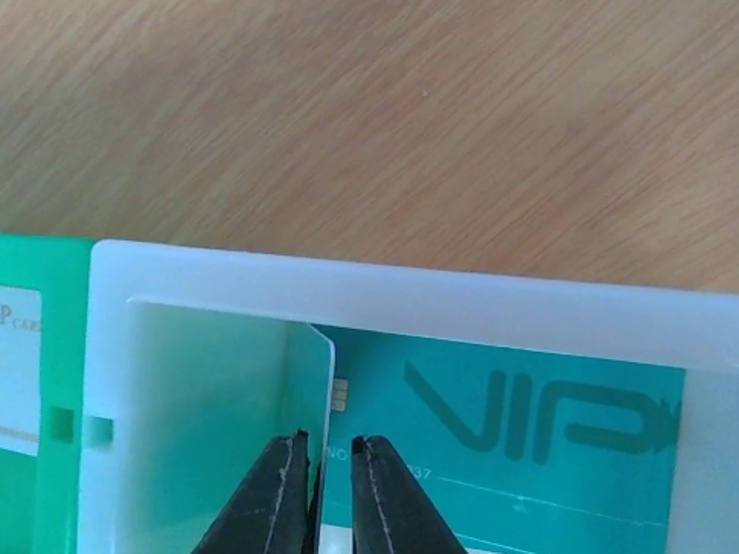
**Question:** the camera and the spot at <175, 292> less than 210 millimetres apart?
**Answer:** yes

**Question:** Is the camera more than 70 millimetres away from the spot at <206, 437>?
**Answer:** yes

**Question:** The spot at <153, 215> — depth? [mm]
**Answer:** approximately 190 millimetres

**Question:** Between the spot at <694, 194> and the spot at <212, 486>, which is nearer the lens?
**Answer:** the spot at <212, 486>

